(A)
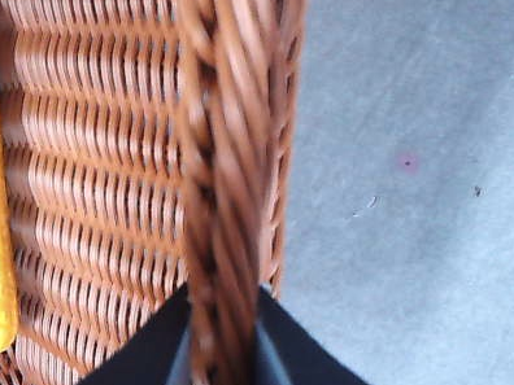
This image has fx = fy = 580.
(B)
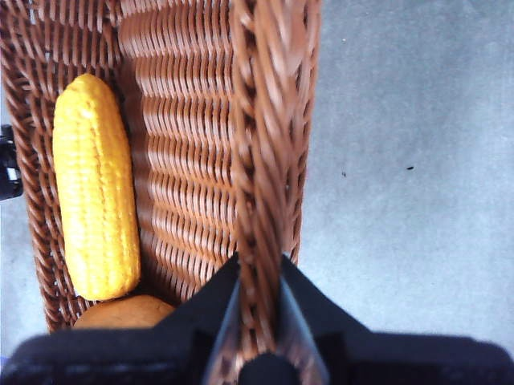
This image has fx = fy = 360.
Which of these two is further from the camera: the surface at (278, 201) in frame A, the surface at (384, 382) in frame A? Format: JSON {"result": "surface at (384, 382) in frame A"}
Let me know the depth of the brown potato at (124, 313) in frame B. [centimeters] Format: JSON {"result_cm": 21.5}
